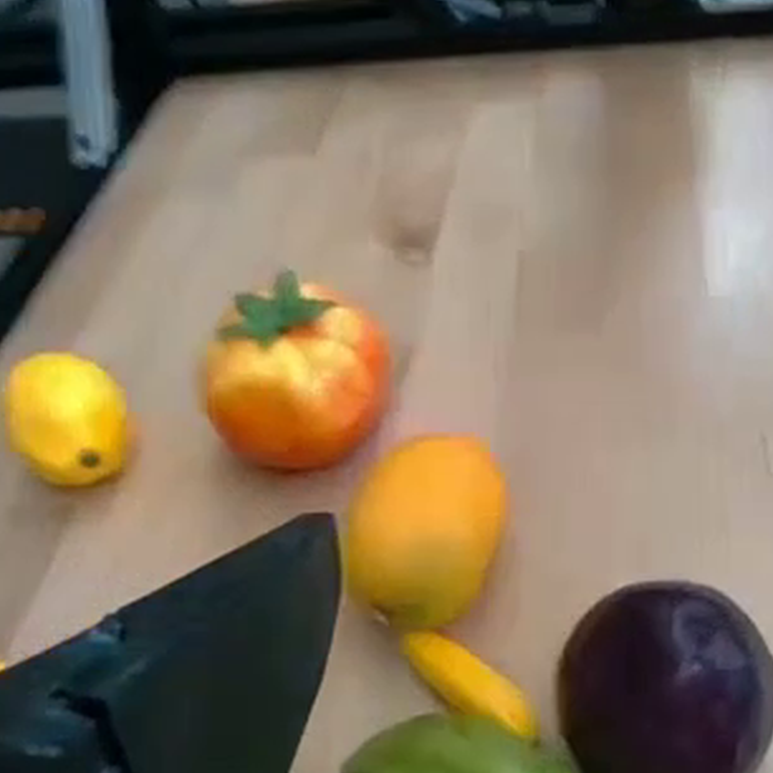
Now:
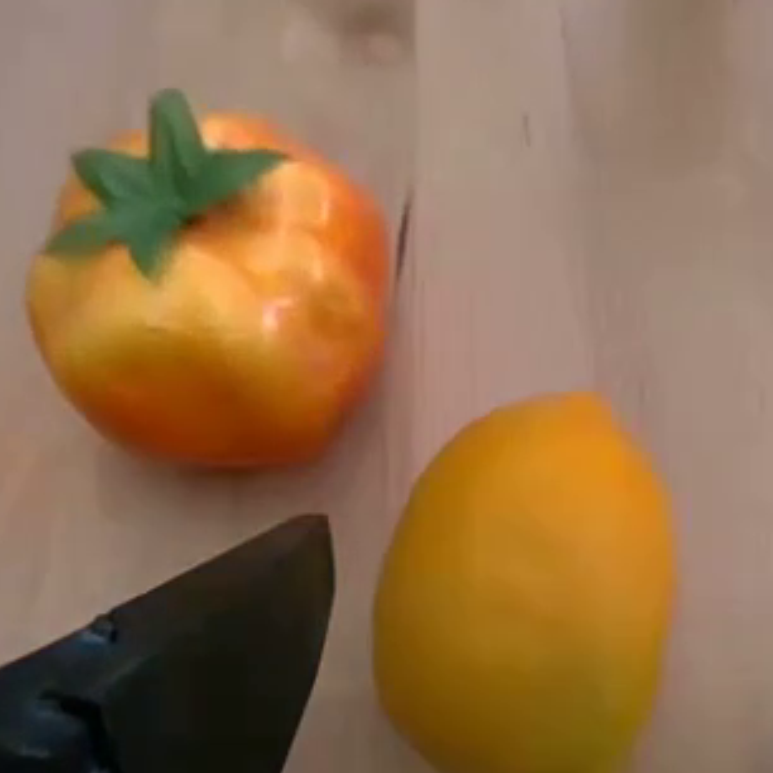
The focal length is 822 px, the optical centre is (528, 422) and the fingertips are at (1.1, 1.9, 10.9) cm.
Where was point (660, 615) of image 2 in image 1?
[491, 553]
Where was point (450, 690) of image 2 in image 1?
[367, 562]
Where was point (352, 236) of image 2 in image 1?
[368, 347]
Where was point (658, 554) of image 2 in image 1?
[490, 519]
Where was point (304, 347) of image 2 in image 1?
[333, 399]
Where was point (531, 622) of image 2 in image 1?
[412, 536]
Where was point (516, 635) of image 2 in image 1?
[403, 540]
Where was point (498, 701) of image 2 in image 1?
[389, 567]
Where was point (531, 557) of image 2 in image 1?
[418, 506]
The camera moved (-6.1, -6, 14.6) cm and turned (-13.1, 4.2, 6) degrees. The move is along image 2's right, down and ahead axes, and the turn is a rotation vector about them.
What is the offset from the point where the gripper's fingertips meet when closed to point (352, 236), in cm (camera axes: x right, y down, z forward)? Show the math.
In image 1: (368, 347)
Lens distortion: small
With the camera's turn undone = (368, 347) rotated by (13.1, -4.2, -6) degrees = (277, 169)
Shift in x = 277 - 352 = -75 px
Pixels from centre = 277 - 528 = -251 px
Depth = (focal length × move right - pixels from centre × move ahead) / shift = (822 × (-6.1) - (-251) × 14.6) / (-75) = (-5014.2 - (-3664.6)) / (-75) = -1349.6 / (-75) = 18.0 cm
Right of the camera = (x - centre x) × depth / focal length = (352 - 528) × 18.0 / 822 = -3.9 cm
Down from the camera = (y - centre y) × depth / focal length = (236 - 422) × 18.0 / 822 = -4.1 cm
Offset = (right, down, depth) - fingertips = (-3.9, -4.1, 18.0) - (1.1, 1.9, 10.9) = (-5.0, -6.0, 7.1) cm
Between the fingers? no
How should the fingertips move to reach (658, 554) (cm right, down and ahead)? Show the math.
In image 1: (490, 519)
Lens distortion: small
With the camera's turn undone = (490, 519) rotated by (13.1, -4.2, -6) degrees = (430, 337)
Shift in x = 430 - 658 = -228 px
Pixels from centre = 430 - 528 = -98 px
Depth = (focal length × move right - pixels from centre × move ahead) / shift = (822 × (-6.1) - (-98) × 14.6) / (-228) = (-5014.2 - (-1430.8)) / (-228) = -3583.4 / (-228) = 15.7 cm
Right of the camera = (x - centre x) × depth / focal length = (658 - 528) × 15.7 / 822 = 2.5 cm
Down from the camera = (y - centre y) × depth / focal length = (554 - 422) × 15.7 / 822 = 2.5 cm
Offset = (right, down, depth) - fingertips = (2.5, 2.5, 15.7) - (1.1, 1.9, 10.9) = (1.4, 0.6, 4.8) cm
Between the fingers? no
